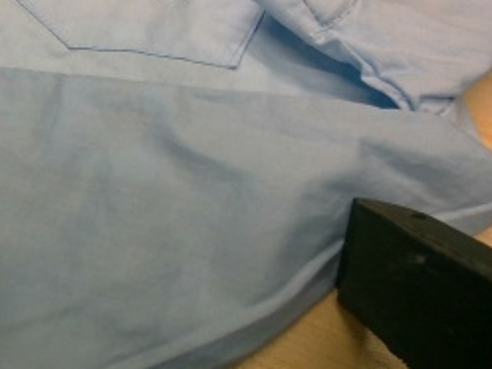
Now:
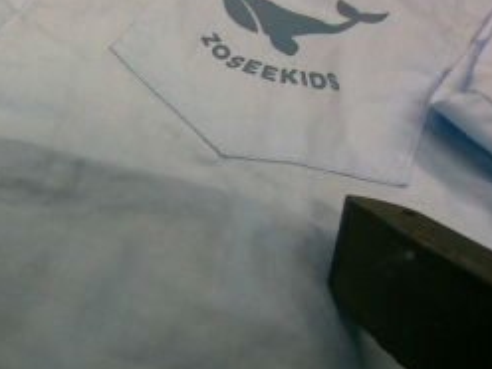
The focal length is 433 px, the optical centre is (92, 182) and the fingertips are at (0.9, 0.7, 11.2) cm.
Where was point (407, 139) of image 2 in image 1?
[241, 34]
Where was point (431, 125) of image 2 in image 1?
[264, 25]
